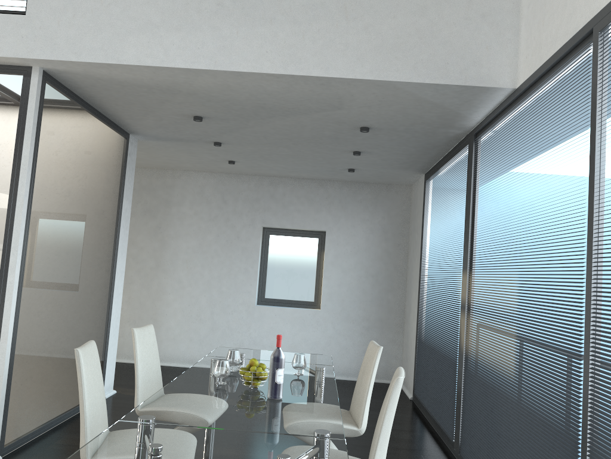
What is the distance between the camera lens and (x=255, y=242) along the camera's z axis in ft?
24.1

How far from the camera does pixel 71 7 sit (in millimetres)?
3599

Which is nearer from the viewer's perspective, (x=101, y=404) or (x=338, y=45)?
(x=101, y=404)

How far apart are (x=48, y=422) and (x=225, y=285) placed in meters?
3.32

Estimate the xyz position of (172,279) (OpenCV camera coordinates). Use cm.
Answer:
(-185, 69, 734)

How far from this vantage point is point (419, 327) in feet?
20.1

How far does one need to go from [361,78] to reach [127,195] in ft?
10.2

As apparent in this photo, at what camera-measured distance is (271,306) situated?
23.9 ft

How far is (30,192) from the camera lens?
3726 millimetres

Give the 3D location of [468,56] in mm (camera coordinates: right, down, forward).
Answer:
(1081, -1145, 3507)

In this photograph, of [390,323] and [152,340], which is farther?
[390,323]

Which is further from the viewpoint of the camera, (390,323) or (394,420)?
(390,323)

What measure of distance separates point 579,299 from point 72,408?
13.7 ft

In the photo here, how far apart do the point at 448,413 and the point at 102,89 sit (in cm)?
394

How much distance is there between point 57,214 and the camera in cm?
414

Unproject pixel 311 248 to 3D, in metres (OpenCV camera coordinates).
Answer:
(0.09, 0.27, 7.54)

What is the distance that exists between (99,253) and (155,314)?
2504mm

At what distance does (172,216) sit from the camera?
24.3 ft

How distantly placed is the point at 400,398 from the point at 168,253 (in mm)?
3632

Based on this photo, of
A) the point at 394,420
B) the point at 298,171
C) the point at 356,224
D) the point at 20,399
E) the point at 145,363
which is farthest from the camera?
the point at 356,224

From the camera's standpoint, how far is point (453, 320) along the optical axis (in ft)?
15.3

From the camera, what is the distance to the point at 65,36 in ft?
11.8

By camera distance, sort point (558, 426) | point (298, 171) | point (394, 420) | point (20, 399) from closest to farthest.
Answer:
1. point (558, 426)
2. point (20, 399)
3. point (394, 420)
4. point (298, 171)
